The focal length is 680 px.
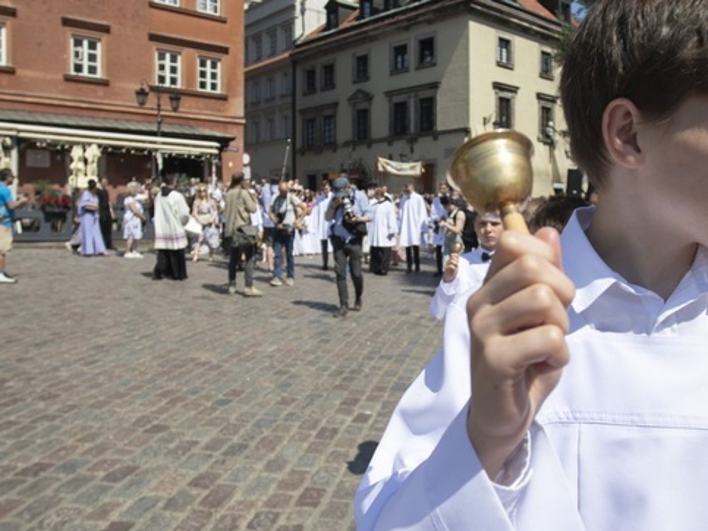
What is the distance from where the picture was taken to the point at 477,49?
3538 centimetres

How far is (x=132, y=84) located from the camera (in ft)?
100

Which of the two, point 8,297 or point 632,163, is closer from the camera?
point 632,163

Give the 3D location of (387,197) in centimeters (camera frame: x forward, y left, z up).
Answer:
(1634, -82, 166)

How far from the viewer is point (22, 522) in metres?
3.45

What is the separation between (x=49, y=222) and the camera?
832 inches

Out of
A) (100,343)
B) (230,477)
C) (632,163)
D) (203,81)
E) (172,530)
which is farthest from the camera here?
(203,81)

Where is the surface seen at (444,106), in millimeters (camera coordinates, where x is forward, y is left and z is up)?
(36725, -4976, 8709)

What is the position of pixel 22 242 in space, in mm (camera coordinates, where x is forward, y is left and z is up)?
(19855, 9709, 670)

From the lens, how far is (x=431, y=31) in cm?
3716

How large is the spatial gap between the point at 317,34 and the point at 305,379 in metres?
42.2

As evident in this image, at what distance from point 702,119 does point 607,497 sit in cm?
62

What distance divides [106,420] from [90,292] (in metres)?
6.99

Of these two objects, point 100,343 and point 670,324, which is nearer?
point 670,324

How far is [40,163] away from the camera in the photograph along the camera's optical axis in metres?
27.4

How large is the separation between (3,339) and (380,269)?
362 inches

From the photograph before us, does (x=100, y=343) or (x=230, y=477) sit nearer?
(x=230, y=477)

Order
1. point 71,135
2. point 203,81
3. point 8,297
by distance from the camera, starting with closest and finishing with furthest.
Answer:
point 8,297 → point 71,135 → point 203,81

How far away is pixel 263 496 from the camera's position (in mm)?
3823

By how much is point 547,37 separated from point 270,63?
64.2ft

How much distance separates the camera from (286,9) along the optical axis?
47.0m

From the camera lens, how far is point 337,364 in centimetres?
691

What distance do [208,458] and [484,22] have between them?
35.4 metres
